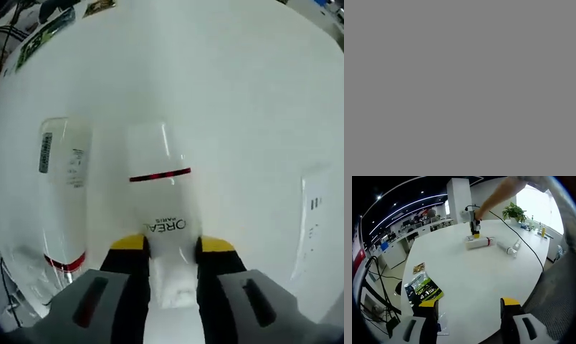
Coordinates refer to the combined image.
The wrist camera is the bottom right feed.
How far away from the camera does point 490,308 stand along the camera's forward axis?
14.0cm

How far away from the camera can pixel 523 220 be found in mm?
759

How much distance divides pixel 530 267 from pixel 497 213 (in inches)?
111.94

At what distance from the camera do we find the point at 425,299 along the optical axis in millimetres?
174

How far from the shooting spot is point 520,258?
268 mm

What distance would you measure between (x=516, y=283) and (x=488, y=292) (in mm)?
95

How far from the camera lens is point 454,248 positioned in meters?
0.401

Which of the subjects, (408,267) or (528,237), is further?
(528,237)

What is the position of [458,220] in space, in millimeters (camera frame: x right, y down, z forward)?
(-234, -1447, 2546)

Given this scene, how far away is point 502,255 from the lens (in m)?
0.299

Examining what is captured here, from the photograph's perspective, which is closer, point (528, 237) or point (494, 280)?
point (494, 280)

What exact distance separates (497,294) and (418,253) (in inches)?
18.70

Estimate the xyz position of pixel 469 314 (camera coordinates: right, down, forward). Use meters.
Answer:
(0.012, 0.119, 0.137)

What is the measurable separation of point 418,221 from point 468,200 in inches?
138.90

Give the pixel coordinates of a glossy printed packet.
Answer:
[423,291]

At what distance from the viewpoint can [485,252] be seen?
0.334m

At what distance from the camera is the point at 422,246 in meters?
0.514

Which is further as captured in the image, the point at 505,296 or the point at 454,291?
the point at 454,291
